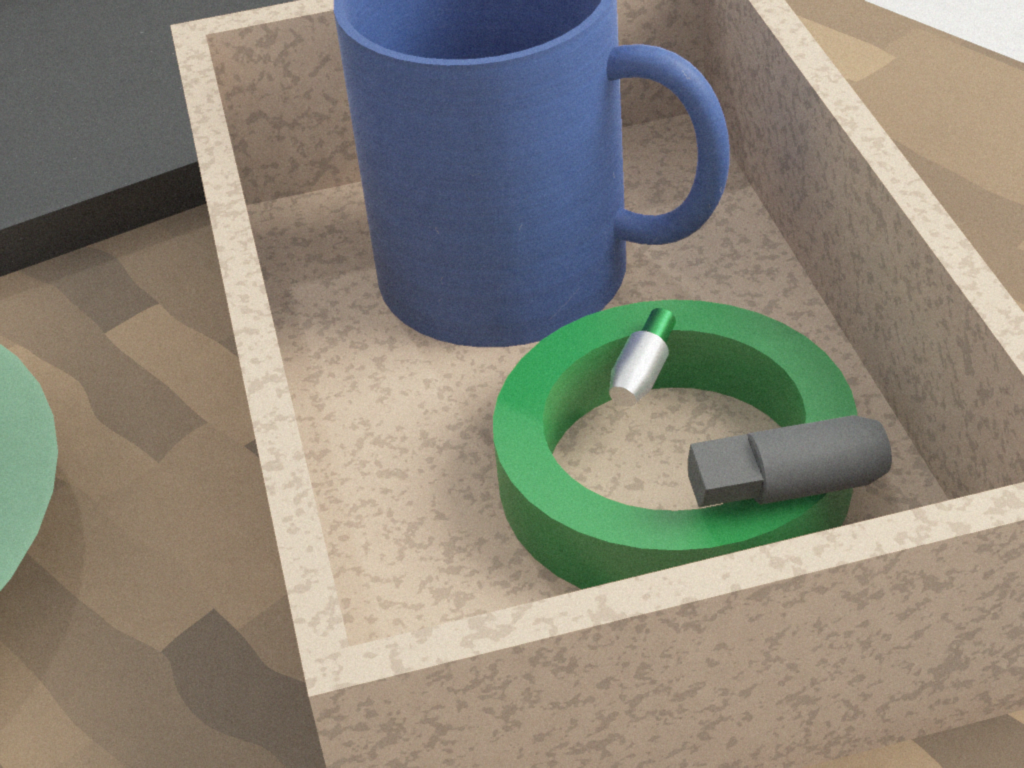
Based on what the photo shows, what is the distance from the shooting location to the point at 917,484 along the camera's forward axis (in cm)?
50.2

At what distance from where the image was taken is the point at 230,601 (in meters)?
0.492

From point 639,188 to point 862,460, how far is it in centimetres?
19.2

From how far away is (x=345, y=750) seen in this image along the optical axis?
0.386 metres

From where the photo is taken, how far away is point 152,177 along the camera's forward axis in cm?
62.2

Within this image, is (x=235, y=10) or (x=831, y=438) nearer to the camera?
(x=831, y=438)

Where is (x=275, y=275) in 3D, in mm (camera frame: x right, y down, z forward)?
(-83, -38, 599)

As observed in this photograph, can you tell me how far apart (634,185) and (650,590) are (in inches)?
10.45

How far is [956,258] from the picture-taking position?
0.465 m

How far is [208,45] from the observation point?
58.6cm

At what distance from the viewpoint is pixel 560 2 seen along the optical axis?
560 millimetres

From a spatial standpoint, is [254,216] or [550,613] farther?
[254,216]

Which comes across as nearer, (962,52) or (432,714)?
(432,714)

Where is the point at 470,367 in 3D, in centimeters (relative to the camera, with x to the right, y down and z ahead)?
(-1.3, -0.5, 55.5)

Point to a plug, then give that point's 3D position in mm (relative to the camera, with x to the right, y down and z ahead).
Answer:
(789, 461), at (74, 21, 456)

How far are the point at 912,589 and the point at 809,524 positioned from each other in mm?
73

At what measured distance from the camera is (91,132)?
0.676 metres

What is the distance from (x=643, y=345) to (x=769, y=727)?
13.1 cm
